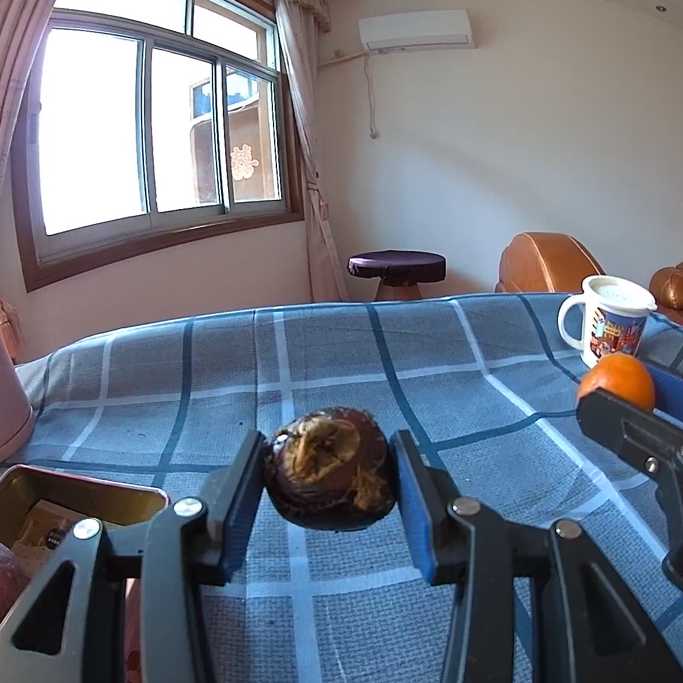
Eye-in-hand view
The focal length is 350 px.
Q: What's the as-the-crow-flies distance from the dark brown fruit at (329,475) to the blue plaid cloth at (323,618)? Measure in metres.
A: roughly 0.103 metres
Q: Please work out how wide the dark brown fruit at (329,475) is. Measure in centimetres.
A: roughly 3.9 centimetres
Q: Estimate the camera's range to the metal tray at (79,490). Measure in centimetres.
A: roughly 17.3 centimetres
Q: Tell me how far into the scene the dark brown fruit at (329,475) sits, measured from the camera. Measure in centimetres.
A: roughly 9.8 centimetres
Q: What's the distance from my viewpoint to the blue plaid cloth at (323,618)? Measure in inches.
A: roughly 5.4 inches
